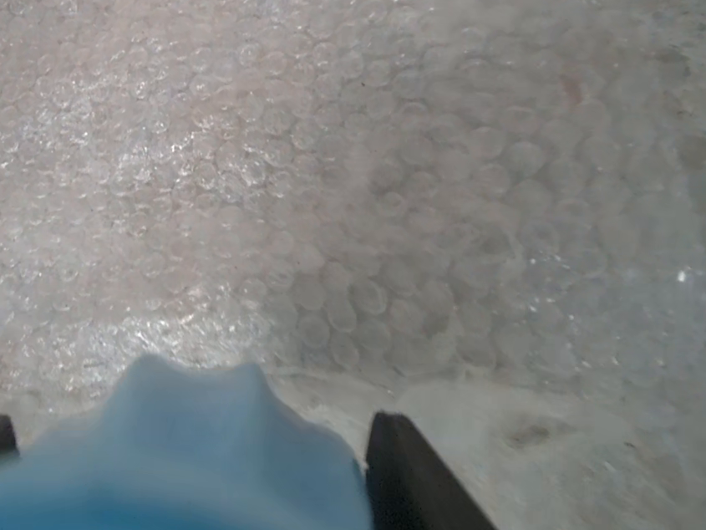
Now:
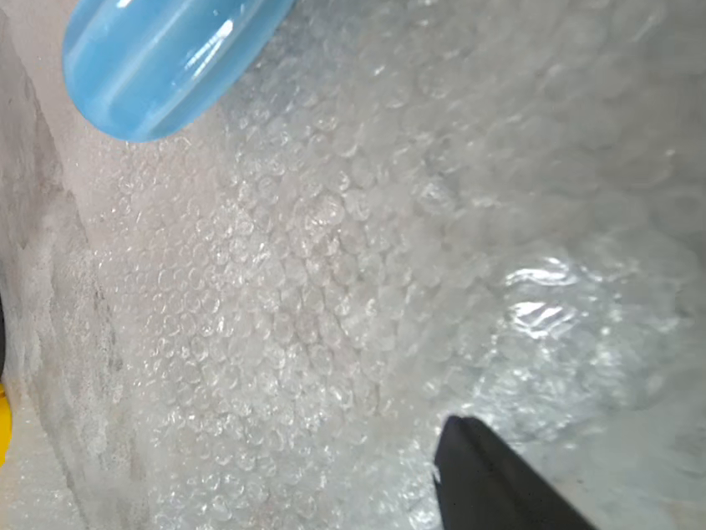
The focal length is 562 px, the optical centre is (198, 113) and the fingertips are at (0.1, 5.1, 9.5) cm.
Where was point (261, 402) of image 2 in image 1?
[57, 233]
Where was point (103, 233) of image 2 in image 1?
out of view
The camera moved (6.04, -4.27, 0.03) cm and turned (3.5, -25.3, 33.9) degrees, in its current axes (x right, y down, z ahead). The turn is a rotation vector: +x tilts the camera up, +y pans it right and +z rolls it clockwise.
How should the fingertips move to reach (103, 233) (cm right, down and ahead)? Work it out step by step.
Match in image 1: out of view, so can't triangulate
Estimated depth: about 32.9 cm
Right of the camera: about -5.5 cm
Down from the camera: about 6.5 cm
Offset = (right, down, depth) - fingertips = (-5.5, 6.5, 32.9) - (0.1, 5.1, 9.5) = (-5.6, 1.4, 23.4) cm
Would the fingertips close on that exact spot? no
